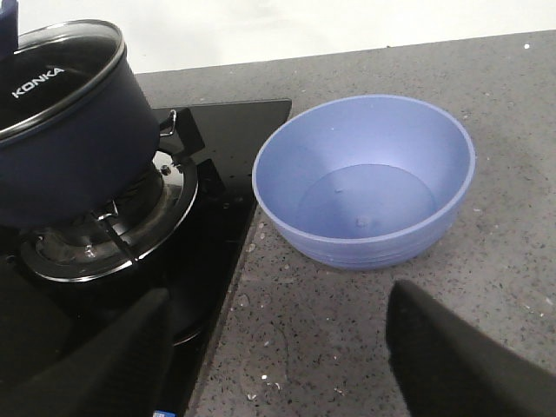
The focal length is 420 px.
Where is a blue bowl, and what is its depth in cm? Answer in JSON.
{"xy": [361, 180], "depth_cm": 35.7}
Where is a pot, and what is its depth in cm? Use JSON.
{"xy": [80, 125], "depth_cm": 28.4}
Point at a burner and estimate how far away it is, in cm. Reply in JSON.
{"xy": [115, 249], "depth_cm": 36.4}
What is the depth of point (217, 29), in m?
0.57
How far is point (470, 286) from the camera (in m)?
0.29
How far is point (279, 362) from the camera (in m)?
0.28
